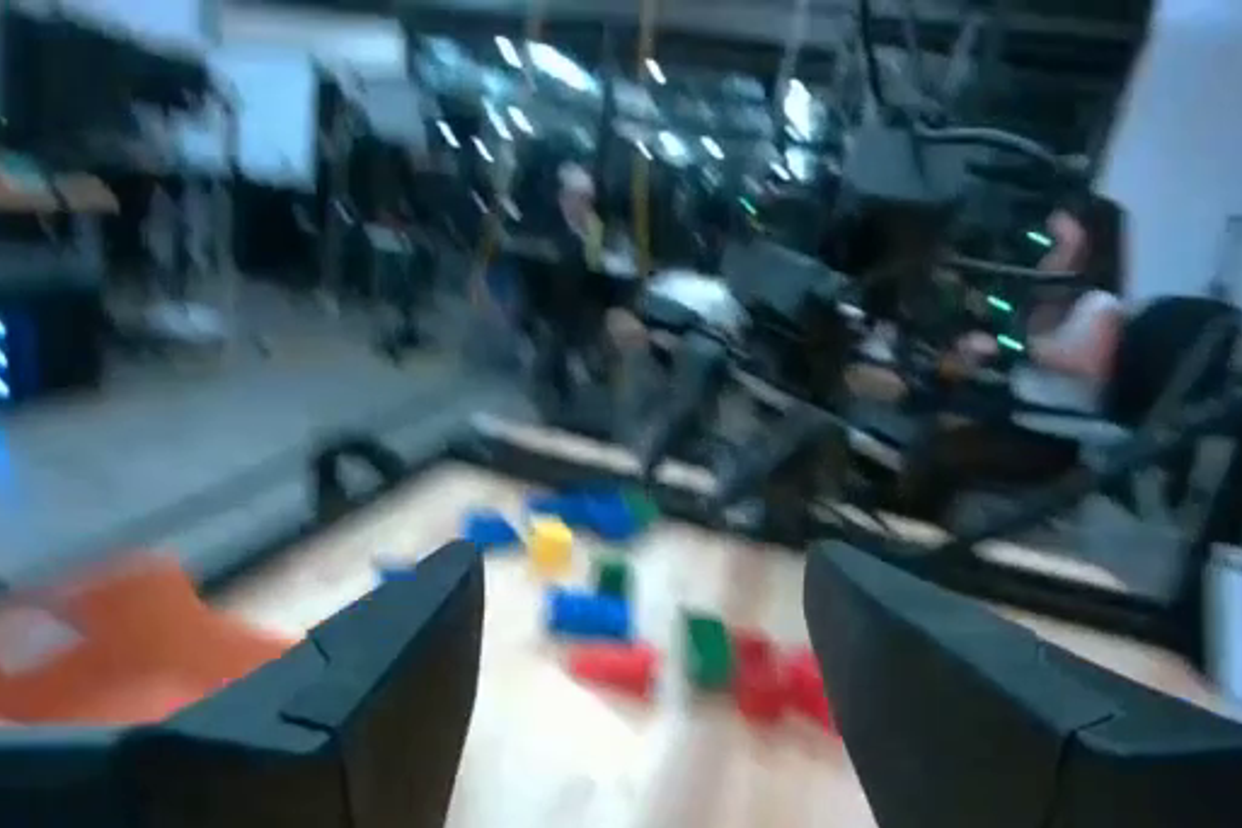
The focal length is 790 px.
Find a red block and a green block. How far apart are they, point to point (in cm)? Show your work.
Red block: at (616, 667), depth ≈ 51.8 cm
Green block: at (708, 642), depth ≈ 55.2 cm
Difference across the image ≈ 6.7 cm
Depth difference = 55.2 − 51.8 = 3.4 cm
Straight-line distance = √(difference across the image² + depth difference²) = √(6.7² + 3.4²) = 7.5 cm
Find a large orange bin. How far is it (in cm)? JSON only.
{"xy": [105, 652], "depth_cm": 41.4}
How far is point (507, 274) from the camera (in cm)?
469.2
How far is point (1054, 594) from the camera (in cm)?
73.8
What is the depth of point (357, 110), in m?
4.798
